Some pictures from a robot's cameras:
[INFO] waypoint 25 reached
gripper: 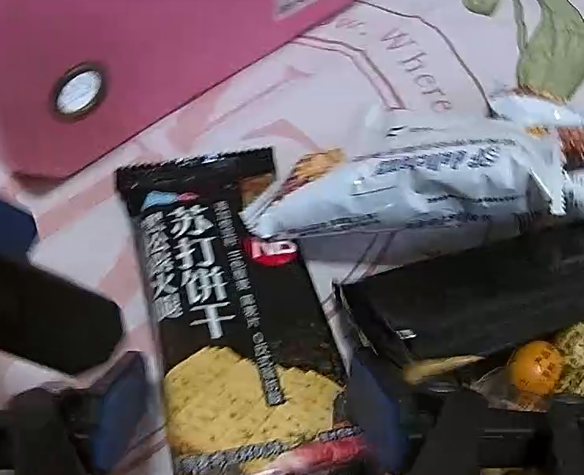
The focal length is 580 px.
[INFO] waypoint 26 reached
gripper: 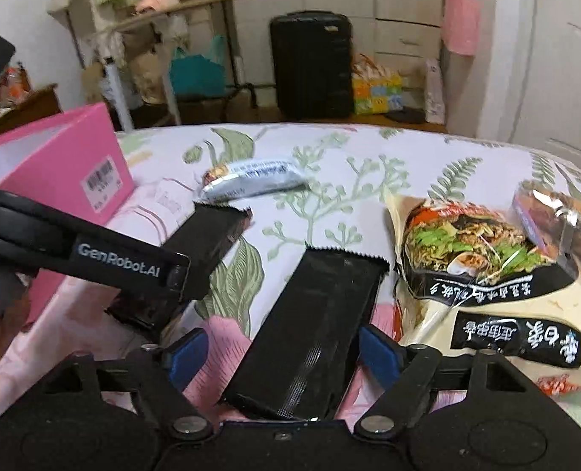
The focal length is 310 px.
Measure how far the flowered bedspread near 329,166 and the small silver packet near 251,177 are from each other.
0.086 m
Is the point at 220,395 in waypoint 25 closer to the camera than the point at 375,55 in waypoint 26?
yes
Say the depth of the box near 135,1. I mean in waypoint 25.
0.194 m
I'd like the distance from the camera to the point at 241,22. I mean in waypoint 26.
1.327 m
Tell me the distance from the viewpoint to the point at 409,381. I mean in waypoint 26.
0.074 m
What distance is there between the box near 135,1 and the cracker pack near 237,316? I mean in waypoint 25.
0.117 m
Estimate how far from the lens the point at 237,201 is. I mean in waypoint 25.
0.212 m
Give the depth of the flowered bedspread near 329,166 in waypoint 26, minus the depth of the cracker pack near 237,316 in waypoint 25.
0.132 m
